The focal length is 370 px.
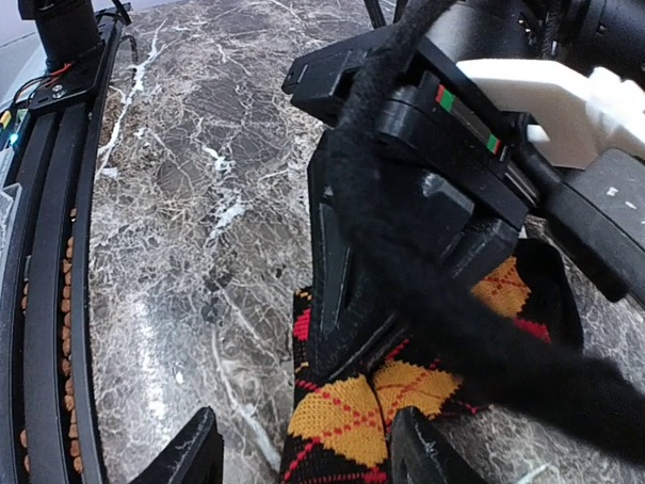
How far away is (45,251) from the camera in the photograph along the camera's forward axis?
0.167 m

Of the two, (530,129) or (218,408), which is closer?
(530,129)

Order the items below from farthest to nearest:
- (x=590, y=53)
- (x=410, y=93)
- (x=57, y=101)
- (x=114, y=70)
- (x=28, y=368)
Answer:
(x=114, y=70), (x=57, y=101), (x=28, y=368), (x=590, y=53), (x=410, y=93)

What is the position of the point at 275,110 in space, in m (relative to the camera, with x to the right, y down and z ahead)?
(-0.034, -0.096, 0.253)

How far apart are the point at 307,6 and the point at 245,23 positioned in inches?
3.93

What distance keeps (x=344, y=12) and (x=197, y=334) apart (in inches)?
16.69

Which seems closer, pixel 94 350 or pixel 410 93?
pixel 410 93

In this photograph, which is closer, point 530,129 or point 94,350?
point 530,129

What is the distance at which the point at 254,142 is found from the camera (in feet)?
0.753

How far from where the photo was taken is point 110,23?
13.71 inches

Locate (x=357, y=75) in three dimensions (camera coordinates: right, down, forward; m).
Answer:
(0.009, -0.040, 0.081)

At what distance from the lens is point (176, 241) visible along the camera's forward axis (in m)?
0.180

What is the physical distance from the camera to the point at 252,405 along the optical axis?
0.136 m

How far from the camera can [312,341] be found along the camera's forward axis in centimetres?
12.8

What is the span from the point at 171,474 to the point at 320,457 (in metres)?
0.051

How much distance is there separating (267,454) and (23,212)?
0.207m

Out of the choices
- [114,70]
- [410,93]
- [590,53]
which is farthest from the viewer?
[114,70]

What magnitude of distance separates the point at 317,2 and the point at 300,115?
284 millimetres

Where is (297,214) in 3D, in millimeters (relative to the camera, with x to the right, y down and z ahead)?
(-13, -15, 196)

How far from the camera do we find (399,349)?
0.147m

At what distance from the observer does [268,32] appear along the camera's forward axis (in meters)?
0.342

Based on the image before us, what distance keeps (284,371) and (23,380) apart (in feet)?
0.420

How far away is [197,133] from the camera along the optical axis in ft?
0.762
